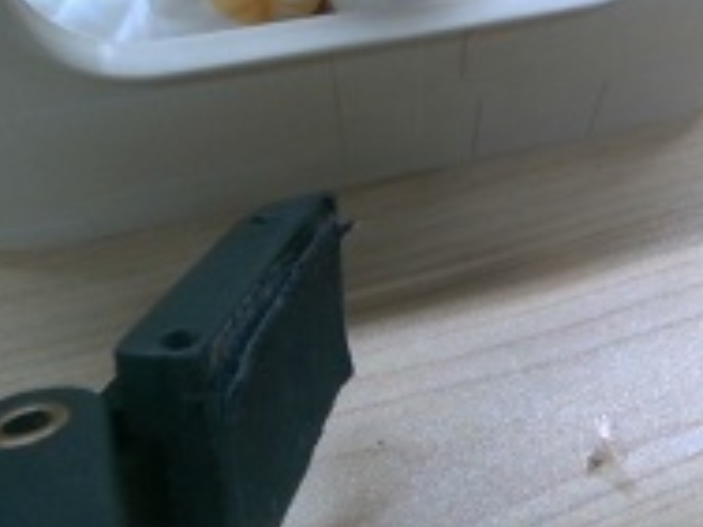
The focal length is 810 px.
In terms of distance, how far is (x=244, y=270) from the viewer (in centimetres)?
8.4

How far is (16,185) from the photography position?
0.461 ft

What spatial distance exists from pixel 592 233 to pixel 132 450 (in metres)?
0.106

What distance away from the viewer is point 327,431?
14.2cm

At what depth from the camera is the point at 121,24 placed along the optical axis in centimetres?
15.6

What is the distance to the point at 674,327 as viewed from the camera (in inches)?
5.69

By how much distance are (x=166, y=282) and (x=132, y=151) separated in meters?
0.031

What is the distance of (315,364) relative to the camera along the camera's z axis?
0.095m

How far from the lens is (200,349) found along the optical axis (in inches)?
2.78

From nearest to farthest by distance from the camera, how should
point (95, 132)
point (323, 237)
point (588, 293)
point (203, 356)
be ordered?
point (203, 356) → point (323, 237) → point (95, 132) → point (588, 293)

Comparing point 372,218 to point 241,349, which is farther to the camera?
point 372,218

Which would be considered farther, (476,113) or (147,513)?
(476,113)

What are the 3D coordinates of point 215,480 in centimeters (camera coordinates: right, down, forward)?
(-1.1, 1.8, 7.3)

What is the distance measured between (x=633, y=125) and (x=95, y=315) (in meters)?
0.109

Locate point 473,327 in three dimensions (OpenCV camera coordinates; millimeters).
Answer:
(22, 12, 148)

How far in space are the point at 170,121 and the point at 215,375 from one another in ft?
0.219

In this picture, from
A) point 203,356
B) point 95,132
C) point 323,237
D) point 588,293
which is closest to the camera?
point 203,356

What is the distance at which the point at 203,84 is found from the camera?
12.1cm

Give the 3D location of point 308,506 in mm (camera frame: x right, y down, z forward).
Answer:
(-6, 39, 137)

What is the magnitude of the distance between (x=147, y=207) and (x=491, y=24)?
0.072 m

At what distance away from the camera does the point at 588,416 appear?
0.455 ft

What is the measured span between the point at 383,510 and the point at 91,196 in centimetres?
7.1

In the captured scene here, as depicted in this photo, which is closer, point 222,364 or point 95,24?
point 222,364
